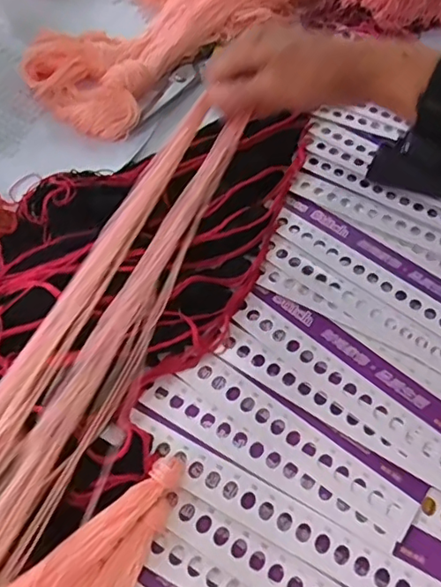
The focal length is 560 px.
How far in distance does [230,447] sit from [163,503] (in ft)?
0.196

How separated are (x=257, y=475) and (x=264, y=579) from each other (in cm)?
6.3

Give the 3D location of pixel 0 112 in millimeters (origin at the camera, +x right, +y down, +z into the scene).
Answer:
(-224, -185, 575)

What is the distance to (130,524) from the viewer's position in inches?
13.84

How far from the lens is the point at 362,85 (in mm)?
405

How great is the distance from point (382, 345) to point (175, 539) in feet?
0.683

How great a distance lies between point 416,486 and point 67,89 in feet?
1.564

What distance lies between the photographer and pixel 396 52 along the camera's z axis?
1.207 feet

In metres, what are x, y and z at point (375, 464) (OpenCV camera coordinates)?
(0.108, 0.119, 0.390)

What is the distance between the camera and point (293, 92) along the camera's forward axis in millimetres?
422

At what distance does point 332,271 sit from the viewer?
47.1cm

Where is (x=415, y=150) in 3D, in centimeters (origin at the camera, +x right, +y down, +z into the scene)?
(13.8, -10.1, 38.9)

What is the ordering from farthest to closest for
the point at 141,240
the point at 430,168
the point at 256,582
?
the point at 141,240, the point at 430,168, the point at 256,582

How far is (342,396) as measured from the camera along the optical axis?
1.363ft

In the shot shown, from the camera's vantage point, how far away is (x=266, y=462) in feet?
1.282

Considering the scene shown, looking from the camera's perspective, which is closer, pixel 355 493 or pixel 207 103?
pixel 355 493

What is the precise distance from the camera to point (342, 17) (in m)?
0.670

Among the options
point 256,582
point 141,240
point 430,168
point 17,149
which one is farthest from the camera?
point 17,149

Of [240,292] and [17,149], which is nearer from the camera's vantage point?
[240,292]

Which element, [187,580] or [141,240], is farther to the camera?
[141,240]

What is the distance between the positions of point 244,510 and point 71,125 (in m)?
0.391

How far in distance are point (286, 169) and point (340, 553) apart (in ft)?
1.097

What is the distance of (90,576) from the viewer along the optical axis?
33.9cm
